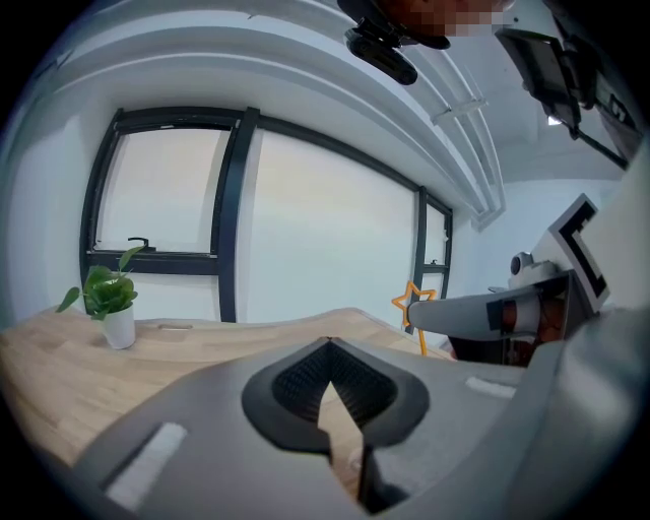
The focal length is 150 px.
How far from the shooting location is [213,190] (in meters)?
0.626

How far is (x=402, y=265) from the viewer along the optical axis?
136.1 cm

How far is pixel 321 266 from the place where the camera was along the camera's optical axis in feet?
3.160

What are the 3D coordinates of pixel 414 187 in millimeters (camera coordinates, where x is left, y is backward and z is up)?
(-879, -1320, 725)

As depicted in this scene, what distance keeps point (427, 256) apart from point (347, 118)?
1544 millimetres

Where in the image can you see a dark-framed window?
(161,203)

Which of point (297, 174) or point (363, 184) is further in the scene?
point (363, 184)

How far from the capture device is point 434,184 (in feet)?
4.091

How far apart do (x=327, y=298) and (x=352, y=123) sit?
1.100 metres

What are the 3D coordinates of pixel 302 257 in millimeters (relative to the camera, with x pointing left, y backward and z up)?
(144, -899, 15)

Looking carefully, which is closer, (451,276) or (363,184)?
(363,184)

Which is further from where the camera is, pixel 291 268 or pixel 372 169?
pixel 372 169

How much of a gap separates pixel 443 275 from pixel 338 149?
6.712 feet

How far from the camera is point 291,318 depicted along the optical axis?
2.941ft

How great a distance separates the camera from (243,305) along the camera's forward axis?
76.0 centimetres

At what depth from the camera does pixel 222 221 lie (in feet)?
1.978

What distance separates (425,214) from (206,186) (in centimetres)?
176.2

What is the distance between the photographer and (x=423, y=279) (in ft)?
4.989
